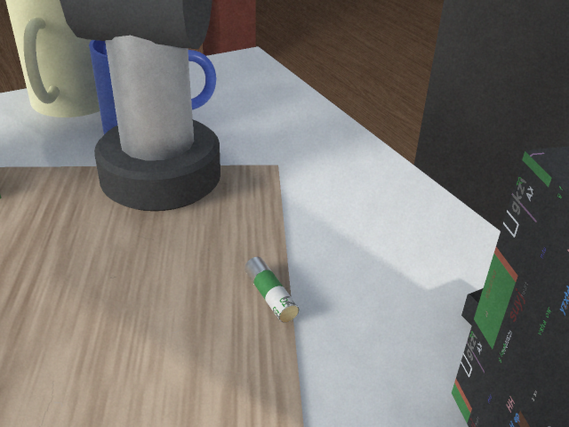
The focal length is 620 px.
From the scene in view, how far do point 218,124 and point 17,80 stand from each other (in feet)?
6.328

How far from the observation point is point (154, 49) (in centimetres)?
41.1

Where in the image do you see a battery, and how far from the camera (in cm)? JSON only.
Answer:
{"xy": [271, 289], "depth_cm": 38.4}

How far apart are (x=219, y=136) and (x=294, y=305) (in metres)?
0.238

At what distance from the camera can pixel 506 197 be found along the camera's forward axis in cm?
85.9

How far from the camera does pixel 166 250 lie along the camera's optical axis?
1.417ft

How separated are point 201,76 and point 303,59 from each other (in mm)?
1869

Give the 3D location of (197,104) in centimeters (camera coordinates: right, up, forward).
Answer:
(-8.0, 10.0, 56.7)

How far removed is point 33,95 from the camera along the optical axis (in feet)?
1.914

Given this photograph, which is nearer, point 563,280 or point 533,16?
point 563,280

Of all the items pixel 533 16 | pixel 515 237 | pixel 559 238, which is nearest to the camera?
pixel 559 238

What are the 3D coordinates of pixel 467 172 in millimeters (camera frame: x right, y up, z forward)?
(271, 61, 915)

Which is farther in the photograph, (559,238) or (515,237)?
(515,237)

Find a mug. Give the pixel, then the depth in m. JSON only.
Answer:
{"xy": [53, 60], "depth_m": 0.552}

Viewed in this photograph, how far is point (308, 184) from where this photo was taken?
50.7 cm

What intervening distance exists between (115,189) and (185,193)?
5.2 cm

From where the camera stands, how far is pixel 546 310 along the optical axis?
24.6 centimetres

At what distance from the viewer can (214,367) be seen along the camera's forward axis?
35.1cm

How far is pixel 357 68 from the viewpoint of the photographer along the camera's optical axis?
7.920 ft
